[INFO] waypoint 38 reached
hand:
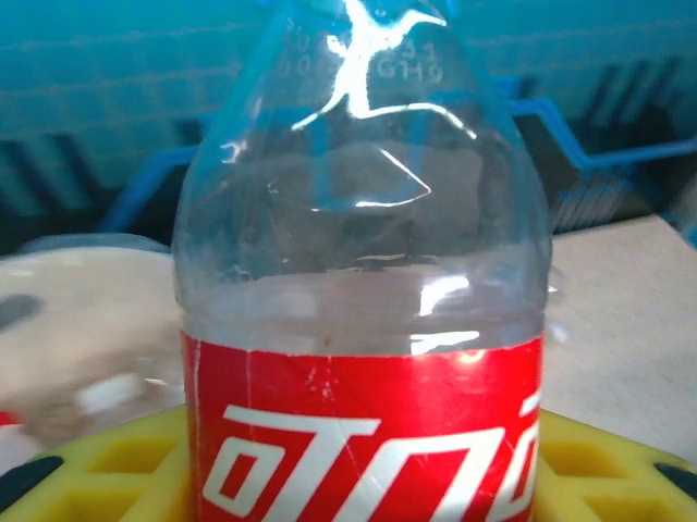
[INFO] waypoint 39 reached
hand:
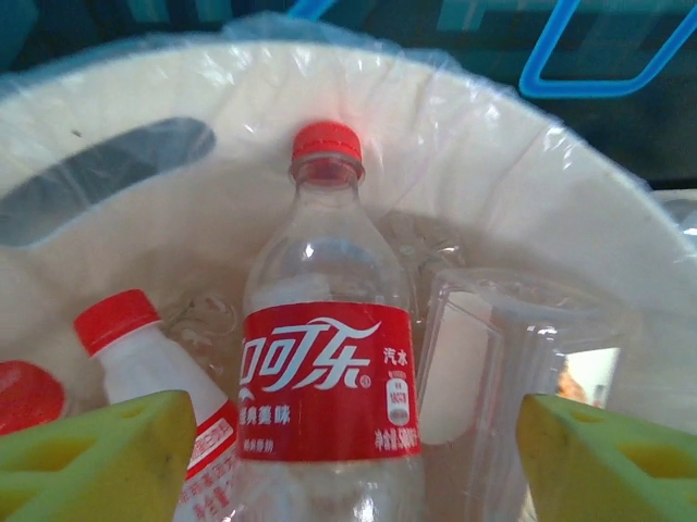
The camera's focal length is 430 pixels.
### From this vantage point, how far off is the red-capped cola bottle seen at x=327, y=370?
0.123 meters

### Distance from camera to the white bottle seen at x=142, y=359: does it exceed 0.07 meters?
yes

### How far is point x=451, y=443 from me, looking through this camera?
0.161 meters

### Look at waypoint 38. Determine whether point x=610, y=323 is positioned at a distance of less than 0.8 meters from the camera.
yes

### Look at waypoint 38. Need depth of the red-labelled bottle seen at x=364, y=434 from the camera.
0.048 meters

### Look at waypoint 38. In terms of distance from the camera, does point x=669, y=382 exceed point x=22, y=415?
yes

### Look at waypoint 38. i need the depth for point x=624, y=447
0.064 meters

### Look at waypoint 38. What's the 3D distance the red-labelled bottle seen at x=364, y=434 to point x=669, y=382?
0.670 meters

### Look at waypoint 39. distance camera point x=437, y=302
0.178 meters

